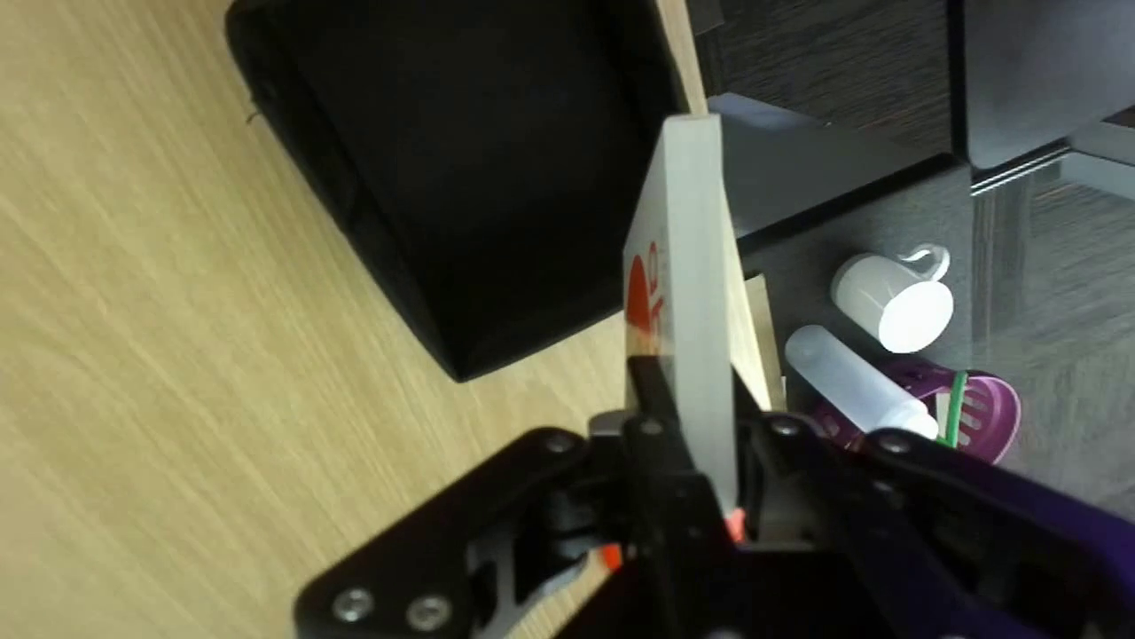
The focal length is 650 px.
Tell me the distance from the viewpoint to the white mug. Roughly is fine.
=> 59 cm
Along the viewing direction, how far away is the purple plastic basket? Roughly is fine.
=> 71 cm
